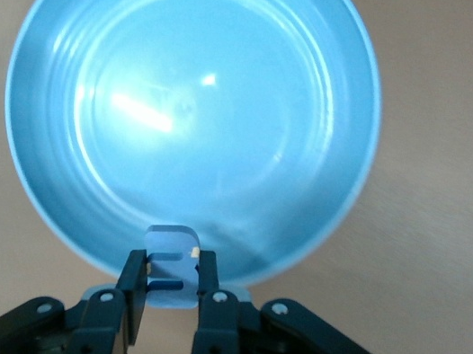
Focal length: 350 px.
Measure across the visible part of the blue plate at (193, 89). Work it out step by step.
Physical size ≈ 19.6 cm
Edges: (6, 108), (379, 108)
Size in pixels = 379 − 6 = 373 px
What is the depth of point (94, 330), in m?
0.094
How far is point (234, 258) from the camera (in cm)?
19.4
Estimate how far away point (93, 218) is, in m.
0.200
